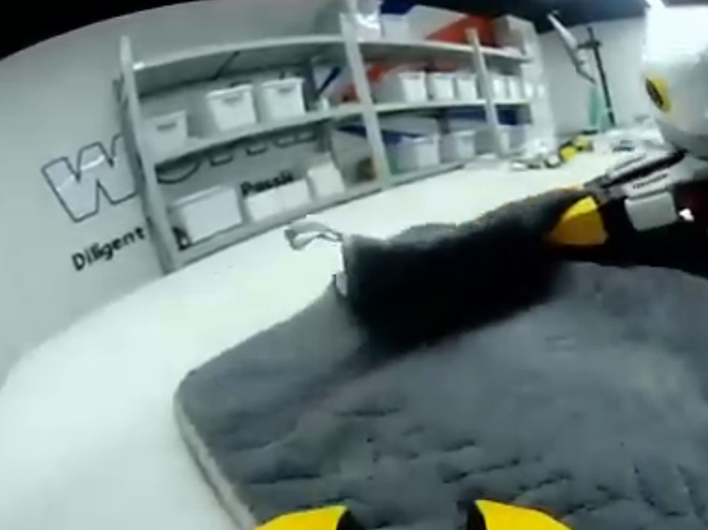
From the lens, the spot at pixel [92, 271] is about 219 cm away.
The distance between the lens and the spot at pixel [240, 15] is 266 cm.
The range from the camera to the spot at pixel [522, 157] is 115 cm.
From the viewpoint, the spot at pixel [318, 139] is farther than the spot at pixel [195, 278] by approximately 234 cm.
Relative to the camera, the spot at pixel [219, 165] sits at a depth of 265 cm.
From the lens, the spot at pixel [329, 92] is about 310 cm away.
